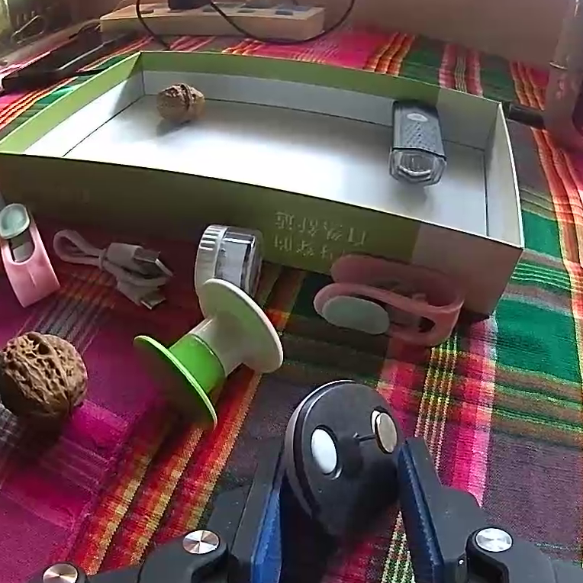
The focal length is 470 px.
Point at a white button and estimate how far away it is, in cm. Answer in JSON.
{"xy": [324, 454], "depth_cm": 10.3}
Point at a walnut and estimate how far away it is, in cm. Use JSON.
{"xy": [40, 371], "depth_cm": 11.1}
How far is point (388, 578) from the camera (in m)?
0.11
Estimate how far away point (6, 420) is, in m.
0.12
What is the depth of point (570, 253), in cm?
21.4
